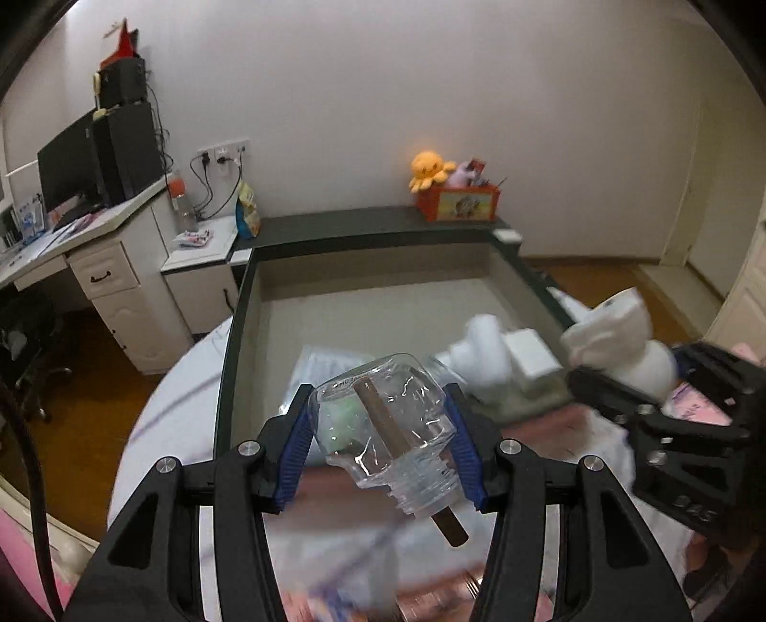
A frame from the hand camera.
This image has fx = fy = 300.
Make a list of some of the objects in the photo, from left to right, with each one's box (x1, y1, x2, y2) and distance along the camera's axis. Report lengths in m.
white drawer cabinet: [92, 287, 189, 374], 0.814 m
white drawer cabinet: [165, 264, 238, 334], 1.004 m
orange octopus plush toy: [409, 151, 456, 193], 1.051 m
red wooden box: [416, 185, 500, 222], 1.110 m
white box: [503, 329, 563, 392], 0.216 m

